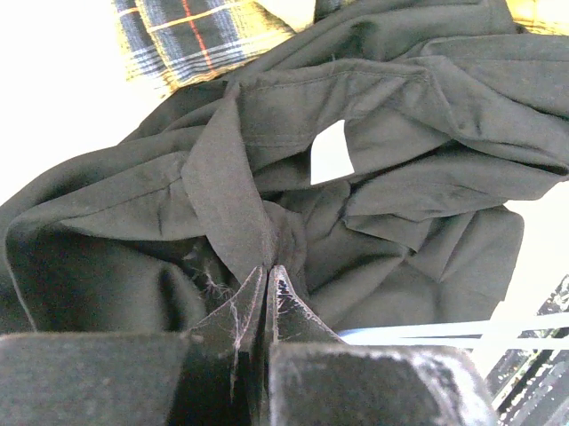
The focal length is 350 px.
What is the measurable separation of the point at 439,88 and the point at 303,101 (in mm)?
82

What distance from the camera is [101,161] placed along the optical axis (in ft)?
0.620

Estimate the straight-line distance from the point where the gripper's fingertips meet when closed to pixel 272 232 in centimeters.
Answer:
2.6

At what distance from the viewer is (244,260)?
170 mm

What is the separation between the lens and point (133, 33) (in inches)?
8.62

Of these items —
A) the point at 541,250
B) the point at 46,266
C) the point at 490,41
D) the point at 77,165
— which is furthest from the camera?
the point at 541,250

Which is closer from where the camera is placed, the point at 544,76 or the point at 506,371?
the point at 544,76

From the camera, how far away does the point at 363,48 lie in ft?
0.734

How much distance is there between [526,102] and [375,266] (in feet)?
0.465

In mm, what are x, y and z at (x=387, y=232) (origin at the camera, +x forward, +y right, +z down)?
(258, 73, 12)

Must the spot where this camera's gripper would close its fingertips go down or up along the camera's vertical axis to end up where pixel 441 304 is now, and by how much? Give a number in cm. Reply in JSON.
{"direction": "down", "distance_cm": 5.1}

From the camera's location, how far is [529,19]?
0.777 feet

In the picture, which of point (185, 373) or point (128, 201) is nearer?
point (185, 373)

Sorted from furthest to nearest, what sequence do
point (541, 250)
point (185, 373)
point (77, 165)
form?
point (541, 250) → point (77, 165) → point (185, 373)

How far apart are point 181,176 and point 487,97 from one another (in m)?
0.182

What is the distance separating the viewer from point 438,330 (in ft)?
0.956

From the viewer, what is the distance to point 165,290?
187 millimetres

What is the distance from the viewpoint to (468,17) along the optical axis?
0.684ft

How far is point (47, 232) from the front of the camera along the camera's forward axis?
163mm

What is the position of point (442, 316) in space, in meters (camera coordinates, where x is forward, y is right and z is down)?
(0.292, 0.130, 0.085)

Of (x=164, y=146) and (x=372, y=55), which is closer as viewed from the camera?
(x=164, y=146)

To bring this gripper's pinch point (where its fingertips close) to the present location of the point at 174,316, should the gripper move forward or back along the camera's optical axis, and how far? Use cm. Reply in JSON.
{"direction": "forward", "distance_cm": 3.6}

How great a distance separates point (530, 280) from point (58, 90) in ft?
1.498

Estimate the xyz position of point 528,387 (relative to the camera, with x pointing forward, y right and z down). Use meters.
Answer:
(0.342, 0.240, 0.172)

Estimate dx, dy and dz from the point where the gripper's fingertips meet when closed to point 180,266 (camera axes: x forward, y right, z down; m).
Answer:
(0.048, -0.054, 0.004)

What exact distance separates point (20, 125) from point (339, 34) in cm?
27.3

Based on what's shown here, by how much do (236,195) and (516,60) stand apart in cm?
19.2
